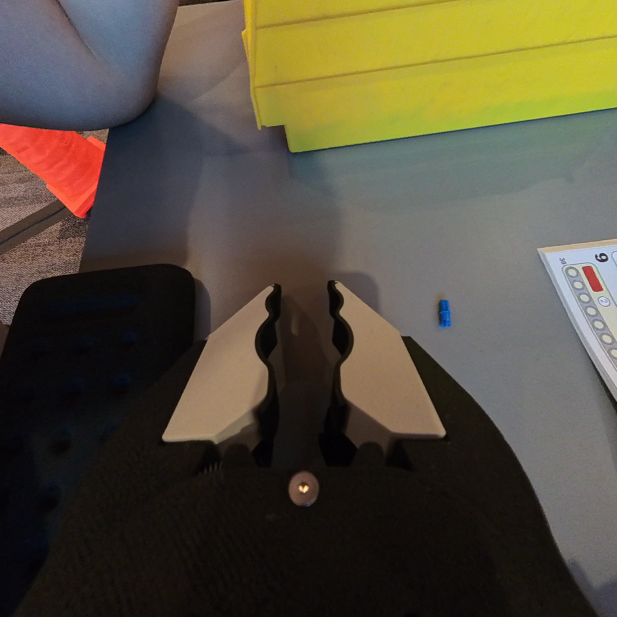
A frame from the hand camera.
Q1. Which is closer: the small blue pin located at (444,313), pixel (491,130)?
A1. The small blue pin located at (444,313).

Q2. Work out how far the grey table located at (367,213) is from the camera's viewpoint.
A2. 17.7 cm.

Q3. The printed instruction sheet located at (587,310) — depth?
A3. 14.7 cm.

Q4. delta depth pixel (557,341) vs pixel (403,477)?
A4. 9.1 cm.

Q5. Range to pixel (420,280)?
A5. 15.9 cm.

